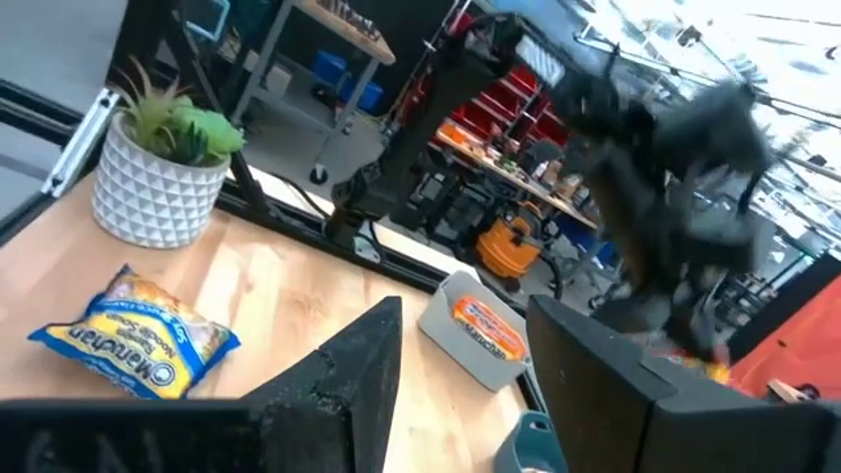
(1) Which way and how far, horizontally and vertically, to line the fingers up with the yellow-and-blue noodle packet, in centimeters?
Solution: That's 25.9 centimetres left and 15.8 centimetres down.
(2) Tool tip moves 30 centimetres along its heading. Still short of the yellow-and-blue noodle packet afterwards?
Solution: No
